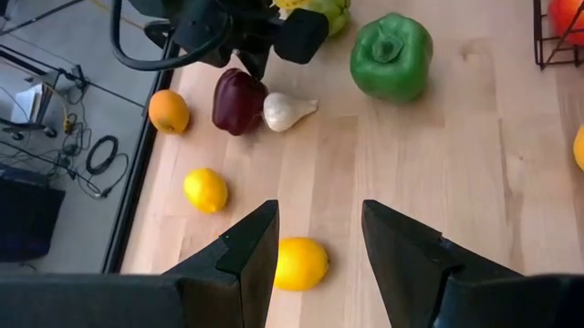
1. Considering only the image's vertical axis, to reach the lemon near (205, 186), which way does the garlic bulb need to move?
Down
2. For grasp planning: is the width of the lemon more than 1 inch?
Yes
